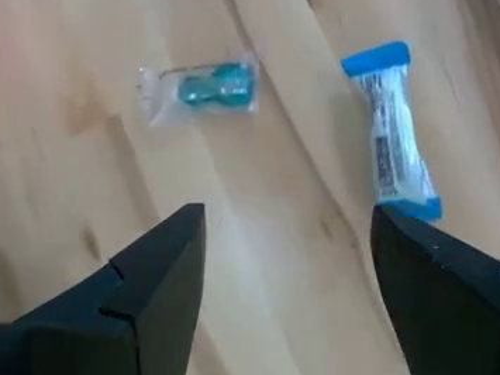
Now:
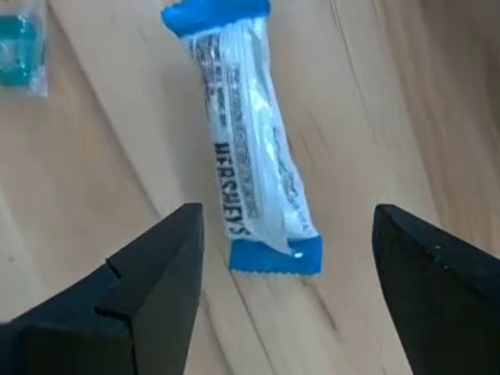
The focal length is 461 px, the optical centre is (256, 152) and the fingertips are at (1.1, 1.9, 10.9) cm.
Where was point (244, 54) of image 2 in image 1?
[396, 85]
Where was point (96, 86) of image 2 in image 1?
[287, 107]
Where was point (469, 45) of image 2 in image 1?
out of view
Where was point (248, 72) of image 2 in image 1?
[399, 95]
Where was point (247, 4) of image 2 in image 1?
[397, 57]
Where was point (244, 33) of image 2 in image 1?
[396, 73]
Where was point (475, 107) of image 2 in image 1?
out of view
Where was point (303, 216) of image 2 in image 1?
[431, 182]
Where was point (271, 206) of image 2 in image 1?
[414, 174]
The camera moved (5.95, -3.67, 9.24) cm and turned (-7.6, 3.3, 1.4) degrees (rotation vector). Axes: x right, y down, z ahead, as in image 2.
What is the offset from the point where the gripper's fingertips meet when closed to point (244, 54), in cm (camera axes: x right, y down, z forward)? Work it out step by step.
In image 1: (396, 85)
Lens distortion: small
With the camera's turn undone = (396, 85) rotated by (7.6, -3.3, -1.4) degrees = (369, 19)
Disparity in x = 369 − 244 = 125 px
Pixels from centre = 369 − 256 = 113 px
Depth = (focal length × move right − pixels from centre × move ahead) / disparity = (461 × 5.95 − 113 × 9.24) / 125 = (2742.95 − 1044.12) / 125 = 1698.83 / 125 = 13.6 cm
Right of the camera = (x − centre x) × depth / focal length = (244 − 256) × 13.6 / 461 = -0.4 cm
Down from the camera = (y − centre y) × depth / focal length = (54 − 152) × 13.6 / 461 = -2.9 cm
From the fingertips = (right, down, depth) − fingertips = (-0.4, -2.9, 13.6) − (1.1, 1.9, 10.9) = (-1.5, -4.8, 2.7) cm
If I closed now, would that point be between the fingertips? no
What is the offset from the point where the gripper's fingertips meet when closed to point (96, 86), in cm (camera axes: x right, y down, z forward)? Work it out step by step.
In image 1: (287, 107)
Lens distortion: small
With the camera's turn undone = (287, 107) rotated by (7.6, -3.3, -1.4) degrees = (259, 44)
Disparity in x = 259 − 96 = 163 px
Pixels from centre = 259 − 256 = 3 px
Depth = (focal length × move right − pixels from centre × move ahead) / disparity = (461 × 5.95 − 3 × 9.24) / 163 = (2742.95 − 27.72) / 163 = 2715.23 / 163 = 16.7 cm
Right of the camera = (x − centre x) × depth / focal length = (96 − 256) × 16.7 / 461 = -5.8 cm
Down from the camera = (y − centre y) × depth / focal length = (86 − 152) × 16.7 / 461 = -2.4 cm
From the fingertips = (right, down, depth) − fingertips = (-5.8, -2.4, 16.7) − (1.1, 1.9, 10.9) = (-6.9, -4.3, 5.8) cm
If I closed now, would that point be between the fingertips? no
